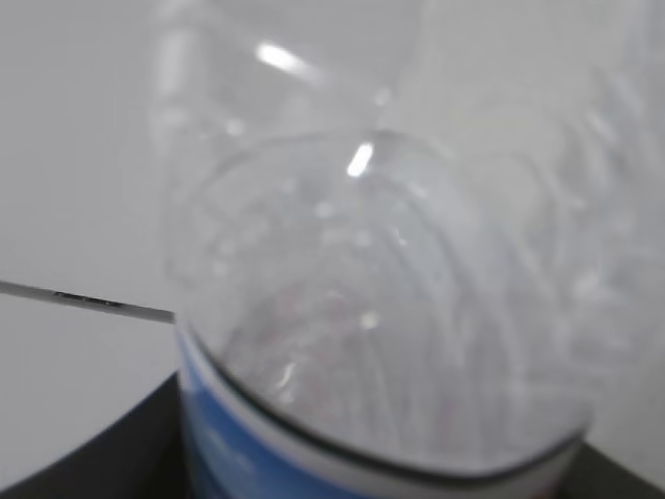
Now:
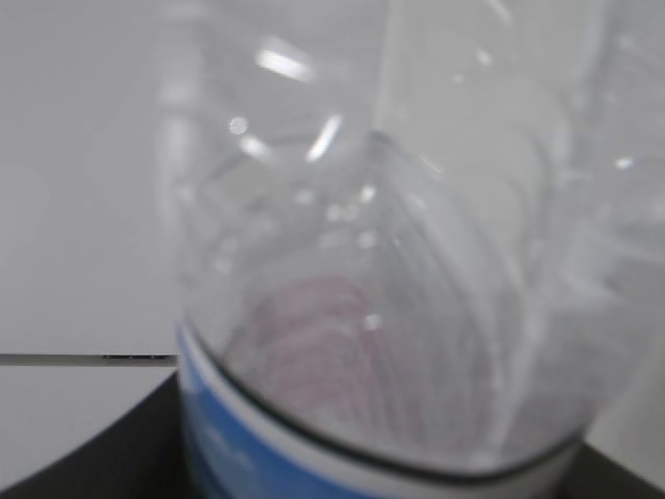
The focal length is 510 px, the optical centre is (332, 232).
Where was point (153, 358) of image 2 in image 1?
[108, 304]
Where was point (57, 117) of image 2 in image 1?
[54, 35]
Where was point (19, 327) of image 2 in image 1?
out of view
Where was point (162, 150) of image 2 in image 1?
[158, 92]
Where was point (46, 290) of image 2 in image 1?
[7, 211]
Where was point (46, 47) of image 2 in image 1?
out of view
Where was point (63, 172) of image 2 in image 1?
[49, 92]
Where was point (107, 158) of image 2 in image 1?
[98, 88]
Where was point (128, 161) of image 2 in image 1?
[120, 96]
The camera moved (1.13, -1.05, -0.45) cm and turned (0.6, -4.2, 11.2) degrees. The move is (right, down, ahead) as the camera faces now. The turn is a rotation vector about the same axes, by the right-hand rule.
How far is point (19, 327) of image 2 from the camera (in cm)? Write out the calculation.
Same point in image 1: out of view, so can't triangulate
Depth ~ 33.1 cm
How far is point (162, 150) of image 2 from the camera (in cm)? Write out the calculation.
Same point in image 1: (158, 92)
Lens distortion: small
Corrected for the turn = (158, 92) rotated by (-0.6, 4.2, -11.2) degrees = (176, 133)
Shift in y = 133 - 150 = -17 px
Pixels from centre = 133 - 232 = -99 px
Depth = (focal length * move down - pixels from centre * move ahead) / shift = (510 * (-1.05) - (-99) * (-0.45)) / (-17) = (-535.5 - 44.55) / (-17) = -580.05 / (-17) = 34.1 cm
